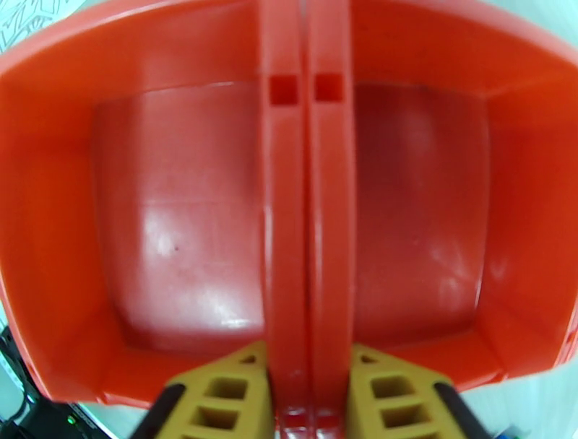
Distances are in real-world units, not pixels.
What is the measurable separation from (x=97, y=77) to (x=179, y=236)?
85 millimetres

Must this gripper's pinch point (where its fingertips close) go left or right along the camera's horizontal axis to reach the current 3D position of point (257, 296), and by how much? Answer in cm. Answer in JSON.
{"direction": "left", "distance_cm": 2.4}

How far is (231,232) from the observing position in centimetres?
13.7

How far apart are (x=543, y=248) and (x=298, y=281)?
0.398 ft

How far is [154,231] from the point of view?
0.449 ft

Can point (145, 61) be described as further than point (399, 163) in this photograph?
No

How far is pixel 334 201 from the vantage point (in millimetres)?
60

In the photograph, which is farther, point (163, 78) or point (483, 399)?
point (483, 399)

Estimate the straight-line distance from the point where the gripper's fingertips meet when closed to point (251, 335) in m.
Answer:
0.063

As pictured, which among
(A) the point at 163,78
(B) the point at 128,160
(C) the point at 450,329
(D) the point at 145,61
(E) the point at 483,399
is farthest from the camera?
(E) the point at 483,399

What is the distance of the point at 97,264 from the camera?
0.134m

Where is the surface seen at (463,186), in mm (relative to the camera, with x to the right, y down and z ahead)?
(86, -13, 144)

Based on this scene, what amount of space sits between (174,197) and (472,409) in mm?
277

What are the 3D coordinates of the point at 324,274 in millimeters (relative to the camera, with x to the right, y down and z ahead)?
(5, 13, 62)

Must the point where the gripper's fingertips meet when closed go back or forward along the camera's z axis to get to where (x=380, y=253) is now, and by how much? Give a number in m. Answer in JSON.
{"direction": "forward", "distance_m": 0.055}

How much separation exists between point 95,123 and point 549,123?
8.85 inches

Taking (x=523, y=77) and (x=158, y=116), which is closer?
(x=523, y=77)

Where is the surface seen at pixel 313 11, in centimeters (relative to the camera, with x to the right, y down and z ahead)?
(0.2, -4.3, 5.5)

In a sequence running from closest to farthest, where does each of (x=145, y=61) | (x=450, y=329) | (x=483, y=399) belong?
(x=145, y=61)
(x=450, y=329)
(x=483, y=399)

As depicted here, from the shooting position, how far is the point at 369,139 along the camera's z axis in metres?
0.137

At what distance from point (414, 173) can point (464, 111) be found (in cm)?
4.7

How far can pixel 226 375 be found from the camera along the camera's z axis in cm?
6.7

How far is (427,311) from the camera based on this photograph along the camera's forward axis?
0.151 meters

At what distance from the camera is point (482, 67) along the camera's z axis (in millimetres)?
98

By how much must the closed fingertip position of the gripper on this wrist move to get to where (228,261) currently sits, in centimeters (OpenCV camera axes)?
(-3.7, -2.5, 4.9)

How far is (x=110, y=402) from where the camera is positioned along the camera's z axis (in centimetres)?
10.9

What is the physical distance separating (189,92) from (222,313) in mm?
109
